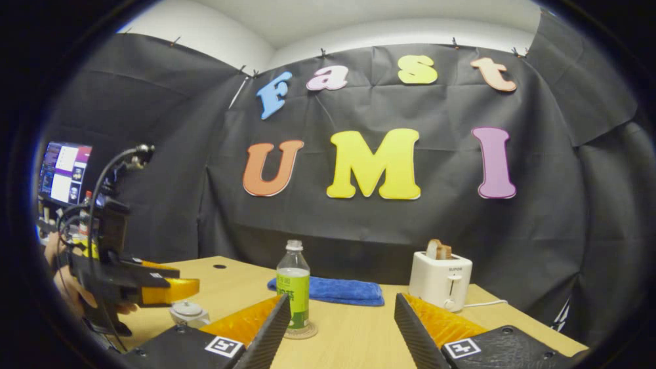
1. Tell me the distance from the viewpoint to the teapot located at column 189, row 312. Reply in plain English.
Approximately 216 millimetres.
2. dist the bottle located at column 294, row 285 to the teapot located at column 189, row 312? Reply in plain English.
The distance is about 195 millimetres.
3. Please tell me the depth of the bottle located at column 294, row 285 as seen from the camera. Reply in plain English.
302 millimetres.
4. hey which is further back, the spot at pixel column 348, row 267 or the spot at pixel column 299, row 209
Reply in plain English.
The spot at pixel column 299, row 209 is deeper.
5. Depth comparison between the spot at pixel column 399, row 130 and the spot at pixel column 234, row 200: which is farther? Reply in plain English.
My answer is the spot at pixel column 234, row 200.
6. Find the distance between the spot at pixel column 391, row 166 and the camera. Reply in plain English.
Depth: 713 millimetres.
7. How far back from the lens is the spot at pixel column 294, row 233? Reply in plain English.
The depth is 782 millimetres.
